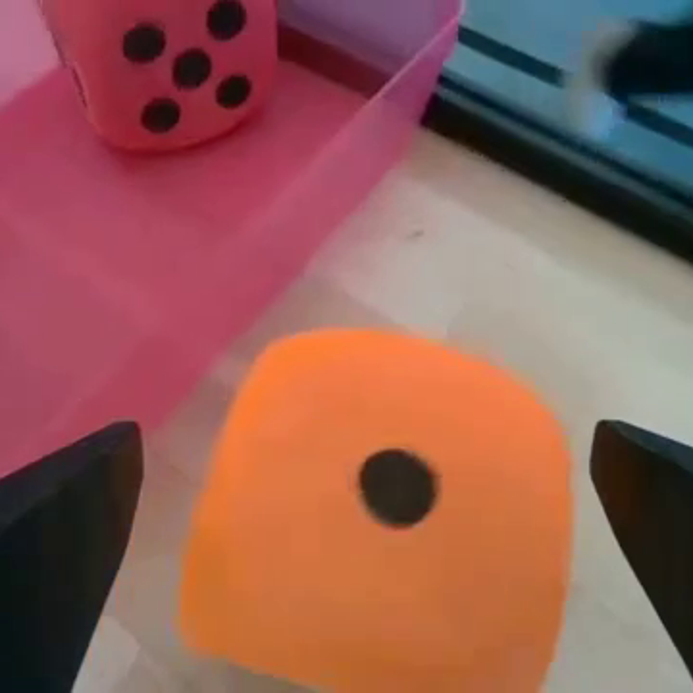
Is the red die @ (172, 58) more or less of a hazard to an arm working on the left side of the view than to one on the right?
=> More
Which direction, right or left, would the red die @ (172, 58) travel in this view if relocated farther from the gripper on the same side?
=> Left
